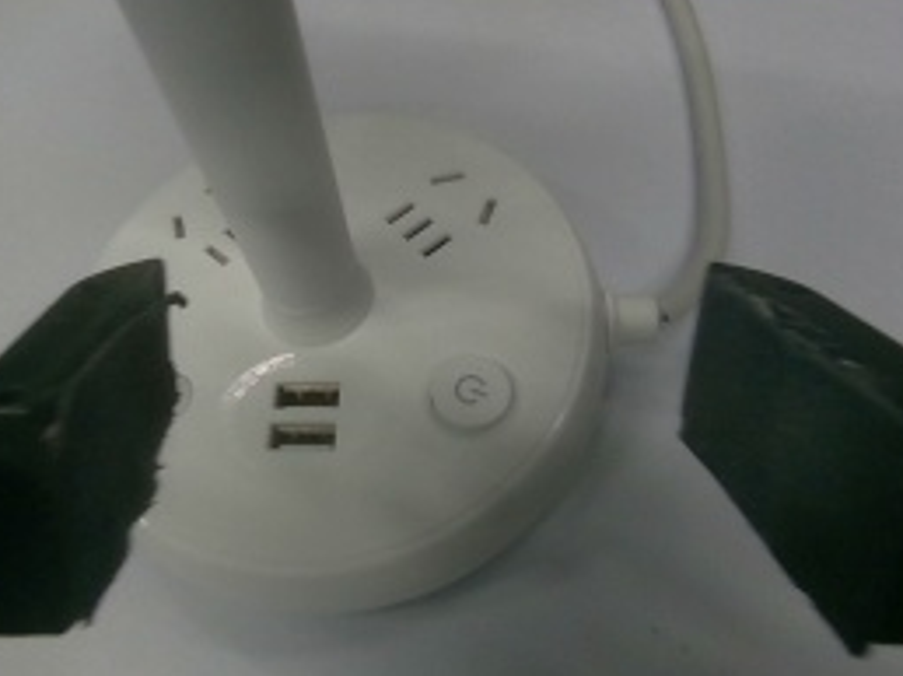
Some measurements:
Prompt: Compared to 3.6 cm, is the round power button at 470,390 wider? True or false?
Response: false

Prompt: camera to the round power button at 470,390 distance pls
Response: 14.7 cm

